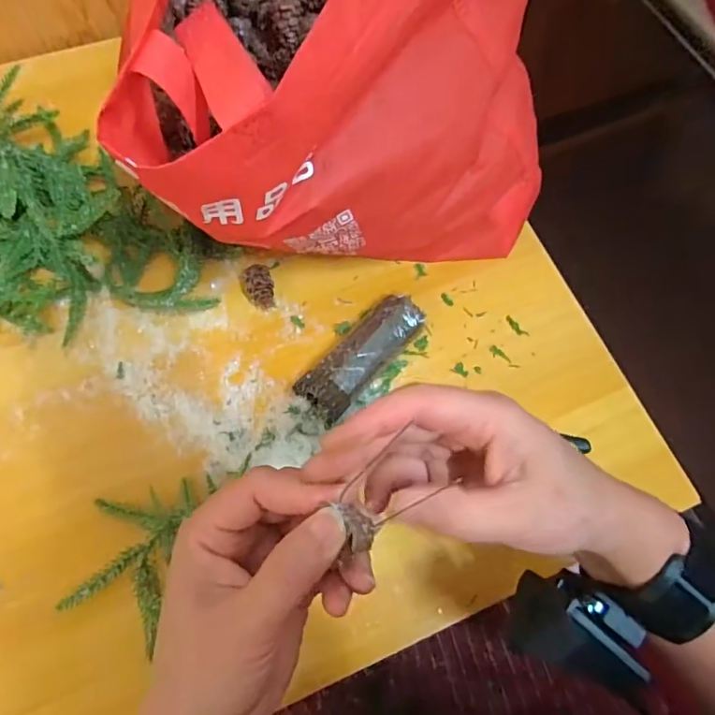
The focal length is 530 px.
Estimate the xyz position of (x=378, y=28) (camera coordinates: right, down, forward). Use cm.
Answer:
(1.1, -16.5, 26.9)

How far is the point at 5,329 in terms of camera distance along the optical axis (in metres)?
0.406

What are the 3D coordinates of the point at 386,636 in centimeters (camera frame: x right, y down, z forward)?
(1.8, 18.0, 34.4)

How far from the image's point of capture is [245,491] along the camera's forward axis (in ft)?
0.690

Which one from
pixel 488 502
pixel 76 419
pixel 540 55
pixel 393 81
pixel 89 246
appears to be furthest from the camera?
pixel 540 55

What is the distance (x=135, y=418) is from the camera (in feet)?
1.272

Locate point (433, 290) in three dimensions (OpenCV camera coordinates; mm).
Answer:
(63, -55, 441)

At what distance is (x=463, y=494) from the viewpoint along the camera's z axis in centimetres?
21.2

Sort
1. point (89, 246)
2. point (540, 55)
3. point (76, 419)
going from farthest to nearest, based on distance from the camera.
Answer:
point (540, 55) → point (89, 246) → point (76, 419)

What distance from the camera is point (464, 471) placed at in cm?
24.6

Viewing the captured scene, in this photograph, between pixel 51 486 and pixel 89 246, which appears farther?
pixel 89 246

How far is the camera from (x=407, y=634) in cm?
34.5

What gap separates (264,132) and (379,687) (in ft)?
1.245

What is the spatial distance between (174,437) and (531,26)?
672mm

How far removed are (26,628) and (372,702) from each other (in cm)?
23.9

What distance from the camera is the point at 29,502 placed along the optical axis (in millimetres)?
365

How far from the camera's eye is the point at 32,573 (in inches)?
13.68

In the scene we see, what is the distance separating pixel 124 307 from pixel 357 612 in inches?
11.24

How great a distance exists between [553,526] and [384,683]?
25.8 cm

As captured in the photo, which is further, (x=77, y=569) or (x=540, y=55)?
(x=540, y=55)

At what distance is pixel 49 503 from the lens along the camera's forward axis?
364 mm

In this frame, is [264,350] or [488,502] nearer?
[488,502]

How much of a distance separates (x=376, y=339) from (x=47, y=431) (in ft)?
0.805
